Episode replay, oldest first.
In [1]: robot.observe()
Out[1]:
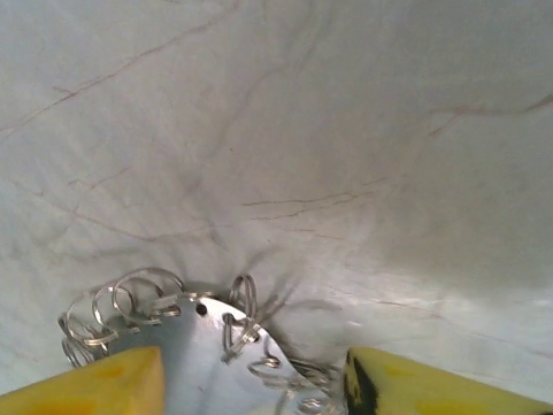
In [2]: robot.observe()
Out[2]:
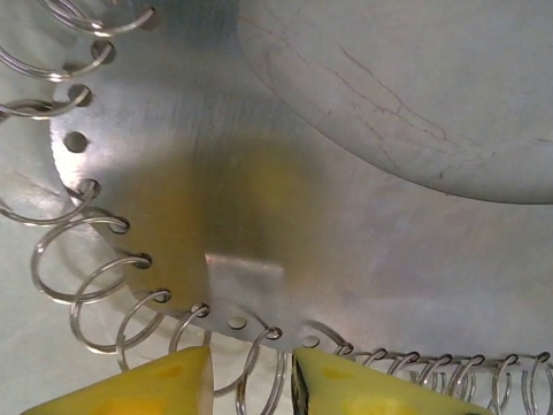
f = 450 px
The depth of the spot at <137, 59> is 0.084m.
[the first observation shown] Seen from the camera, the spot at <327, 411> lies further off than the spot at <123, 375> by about 0.062m.
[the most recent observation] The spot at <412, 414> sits 0.068m from the camera.
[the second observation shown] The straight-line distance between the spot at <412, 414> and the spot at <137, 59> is 0.077m.
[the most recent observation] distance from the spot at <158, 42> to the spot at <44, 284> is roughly 0.059m
